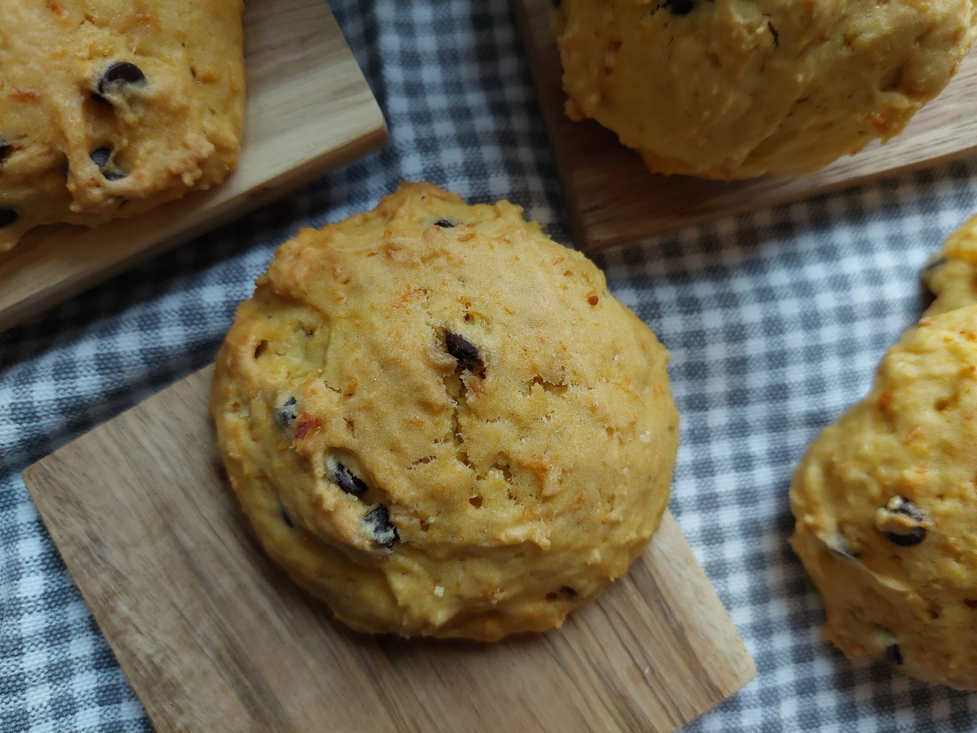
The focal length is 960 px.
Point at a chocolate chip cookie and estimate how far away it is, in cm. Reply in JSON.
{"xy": [445, 418], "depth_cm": 15.4}
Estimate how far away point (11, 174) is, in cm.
15.8
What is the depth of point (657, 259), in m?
0.20
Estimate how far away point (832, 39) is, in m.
0.15
